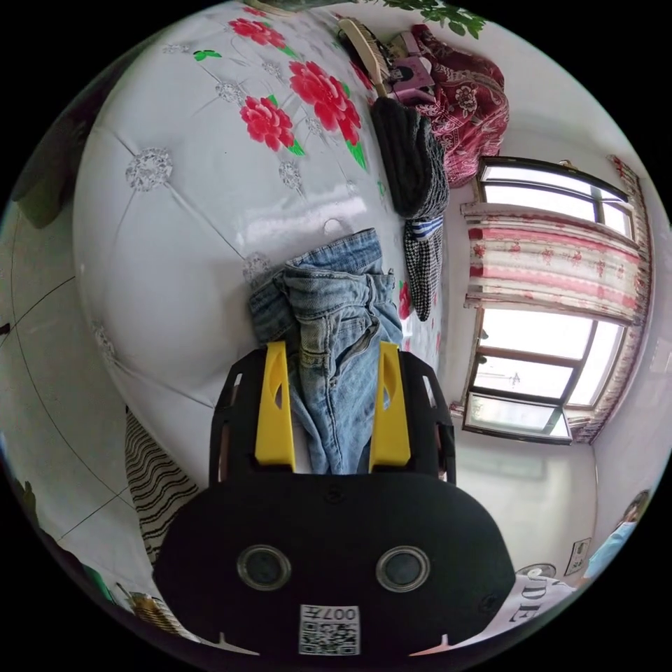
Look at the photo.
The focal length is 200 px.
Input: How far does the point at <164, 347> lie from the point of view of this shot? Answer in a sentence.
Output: Measured from the camera, the point at <164, 347> is 4 inches away.
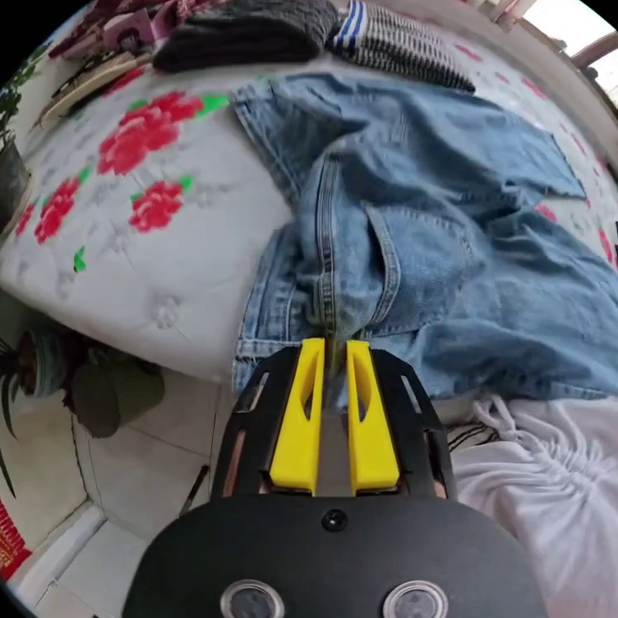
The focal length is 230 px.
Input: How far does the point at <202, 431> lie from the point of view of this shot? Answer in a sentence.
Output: Measured from the camera, the point at <202, 431> is 41 inches away.
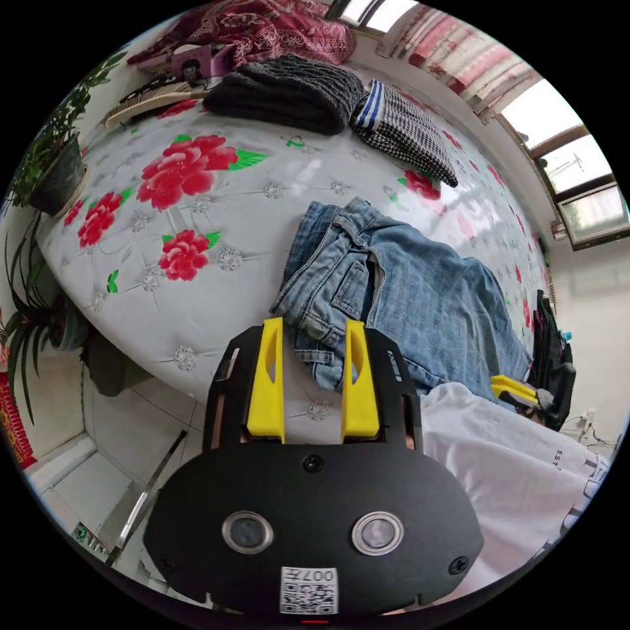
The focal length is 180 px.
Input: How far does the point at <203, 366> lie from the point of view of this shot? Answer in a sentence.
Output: Measured from the camera, the point at <203, 366> is 9 inches away.
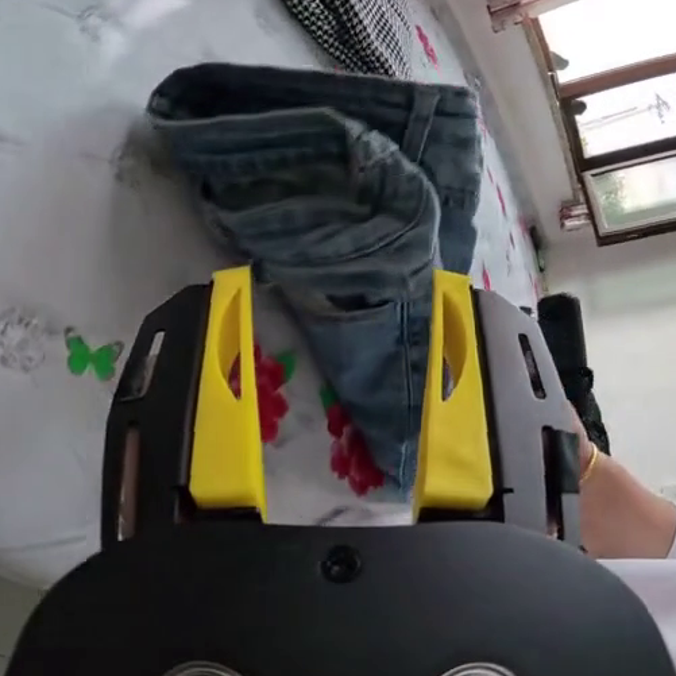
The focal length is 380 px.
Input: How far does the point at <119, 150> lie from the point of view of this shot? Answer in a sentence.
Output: Measured from the camera, the point at <119, 150> is 9 inches away.
